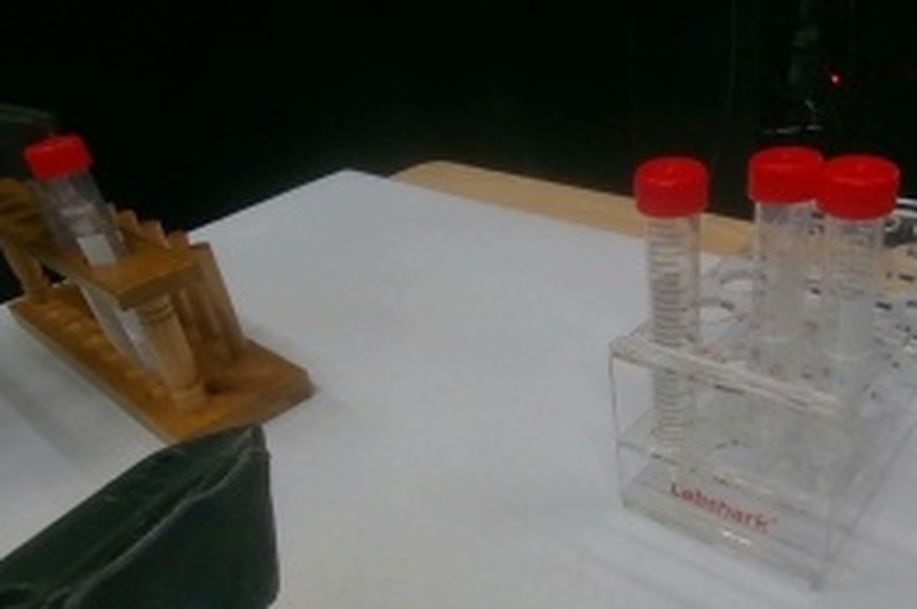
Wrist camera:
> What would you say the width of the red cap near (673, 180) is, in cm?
2.1 cm
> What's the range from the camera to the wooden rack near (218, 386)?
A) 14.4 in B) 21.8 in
A)
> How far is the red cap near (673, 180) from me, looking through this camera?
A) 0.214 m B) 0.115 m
A)
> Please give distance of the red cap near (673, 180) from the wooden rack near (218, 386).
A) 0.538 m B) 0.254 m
B)
